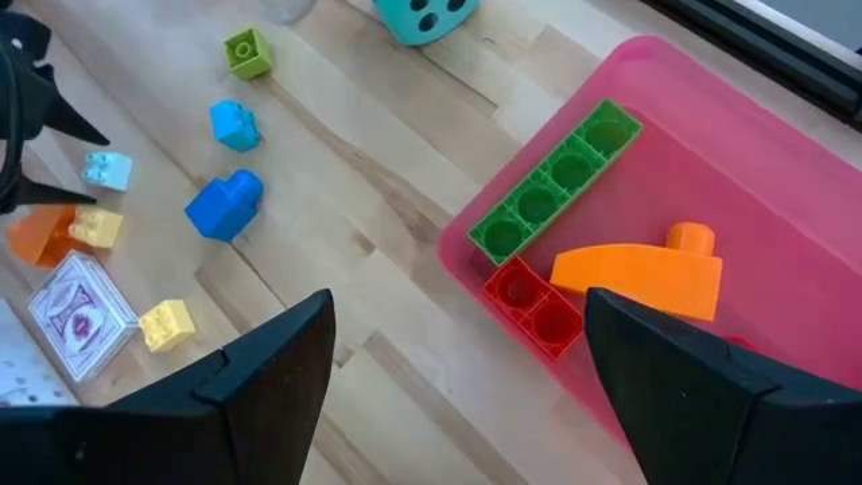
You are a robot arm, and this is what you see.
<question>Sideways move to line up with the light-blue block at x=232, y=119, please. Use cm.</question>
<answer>left by 17.2 cm</answer>
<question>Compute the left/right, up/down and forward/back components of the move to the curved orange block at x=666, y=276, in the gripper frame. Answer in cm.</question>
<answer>right by 13.2 cm / down by 5.6 cm / forward by 14.2 cm</answer>
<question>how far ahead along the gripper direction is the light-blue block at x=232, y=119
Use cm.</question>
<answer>27.3 cm</answer>
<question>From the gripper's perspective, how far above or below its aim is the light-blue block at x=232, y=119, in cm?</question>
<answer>up by 2.3 cm</answer>
